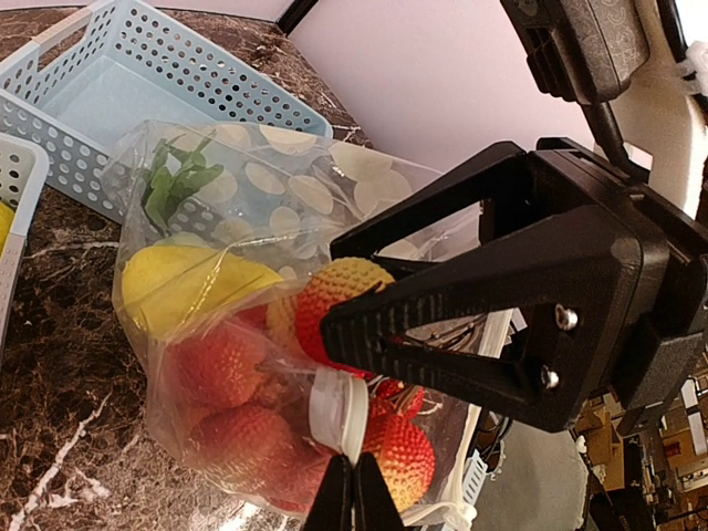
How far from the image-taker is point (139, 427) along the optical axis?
0.734 feet

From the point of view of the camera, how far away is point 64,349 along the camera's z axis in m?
0.210

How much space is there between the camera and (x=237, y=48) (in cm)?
51.7

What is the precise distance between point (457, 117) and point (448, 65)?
9.9cm

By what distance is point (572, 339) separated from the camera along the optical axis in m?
0.079

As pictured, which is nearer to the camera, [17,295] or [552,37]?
[552,37]

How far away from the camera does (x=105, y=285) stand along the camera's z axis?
0.827ft

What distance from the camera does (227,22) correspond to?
0.537m

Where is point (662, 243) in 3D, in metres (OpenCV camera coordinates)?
(0.072, -0.005, 0.065)

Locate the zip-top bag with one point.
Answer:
[282, 183]

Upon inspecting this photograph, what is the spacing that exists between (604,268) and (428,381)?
5.7 centimetres

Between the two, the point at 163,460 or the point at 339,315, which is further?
the point at 163,460

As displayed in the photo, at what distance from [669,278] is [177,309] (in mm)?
182

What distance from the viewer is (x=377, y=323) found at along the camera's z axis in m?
0.095

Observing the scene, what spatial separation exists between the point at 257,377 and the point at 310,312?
0.033m

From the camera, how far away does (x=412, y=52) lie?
2.053 feet

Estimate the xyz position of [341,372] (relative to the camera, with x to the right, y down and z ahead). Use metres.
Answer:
(-0.001, 0.030, 0.105)

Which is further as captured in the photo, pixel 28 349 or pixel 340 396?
pixel 28 349
